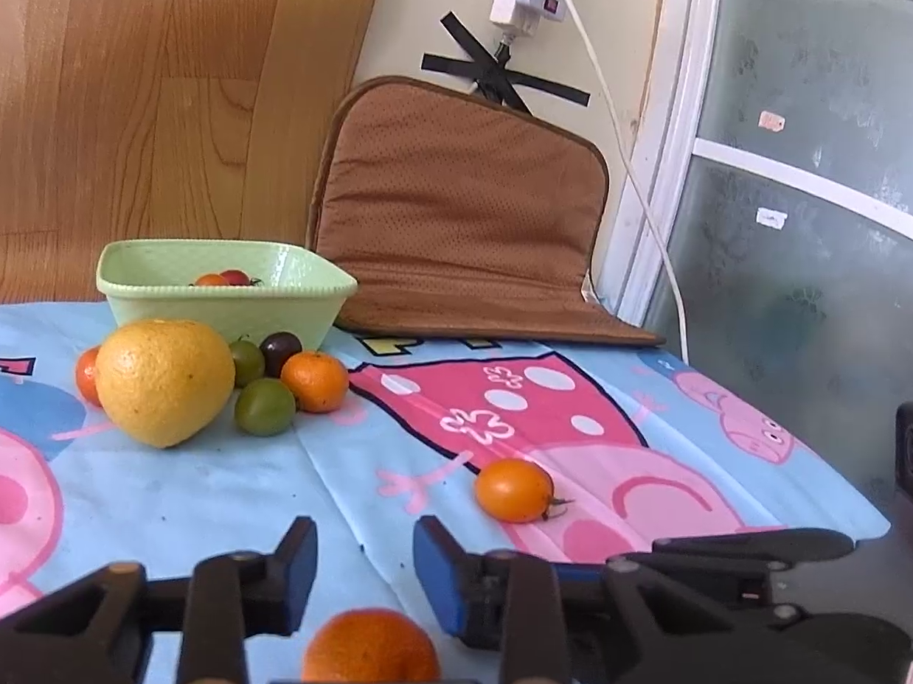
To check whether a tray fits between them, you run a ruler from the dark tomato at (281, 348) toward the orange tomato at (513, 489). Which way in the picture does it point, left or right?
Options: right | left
right
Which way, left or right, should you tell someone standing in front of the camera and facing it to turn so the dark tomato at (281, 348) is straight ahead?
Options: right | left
right
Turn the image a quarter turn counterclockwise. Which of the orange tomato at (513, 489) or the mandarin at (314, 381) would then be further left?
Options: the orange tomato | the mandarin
the mandarin
